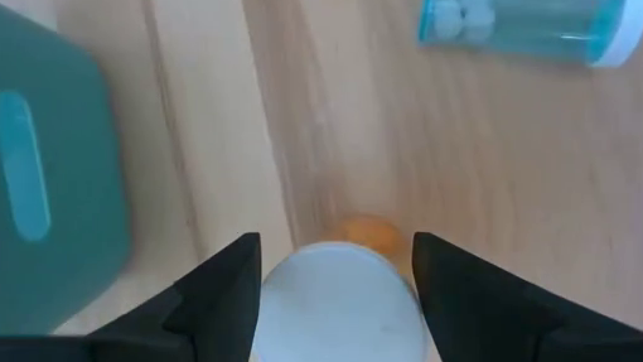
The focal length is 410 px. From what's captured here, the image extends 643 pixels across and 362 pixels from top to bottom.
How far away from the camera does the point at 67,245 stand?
142 mm

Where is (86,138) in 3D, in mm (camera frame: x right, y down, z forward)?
(-96, -18, 162)

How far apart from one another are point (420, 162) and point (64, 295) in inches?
5.54

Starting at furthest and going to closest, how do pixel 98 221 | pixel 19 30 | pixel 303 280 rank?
pixel 98 221 > pixel 19 30 > pixel 303 280

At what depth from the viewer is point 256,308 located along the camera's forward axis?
9.8 centimetres

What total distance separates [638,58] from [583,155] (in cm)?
3.6

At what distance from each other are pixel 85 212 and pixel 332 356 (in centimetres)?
11.2

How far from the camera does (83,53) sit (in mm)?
177

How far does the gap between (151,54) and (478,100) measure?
13.9 cm

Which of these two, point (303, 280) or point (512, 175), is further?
point (512, 175)

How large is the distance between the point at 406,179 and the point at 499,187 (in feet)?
0.112

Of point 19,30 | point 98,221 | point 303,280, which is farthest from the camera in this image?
point 98,221

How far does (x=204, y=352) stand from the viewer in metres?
0.063

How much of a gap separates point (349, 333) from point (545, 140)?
103mm

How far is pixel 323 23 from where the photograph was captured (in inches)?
6.39

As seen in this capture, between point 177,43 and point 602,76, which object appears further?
point 177,43

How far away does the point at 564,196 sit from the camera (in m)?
0.151

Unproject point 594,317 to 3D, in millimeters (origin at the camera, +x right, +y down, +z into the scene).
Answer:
(42, 21, 65)

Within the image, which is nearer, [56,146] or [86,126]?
[56,146]

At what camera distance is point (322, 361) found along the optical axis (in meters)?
0.104

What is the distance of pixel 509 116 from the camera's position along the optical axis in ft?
0.499

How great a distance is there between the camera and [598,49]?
12.4 centimetres

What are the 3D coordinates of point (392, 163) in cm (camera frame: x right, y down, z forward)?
(2.8, -0.7, 16.2)
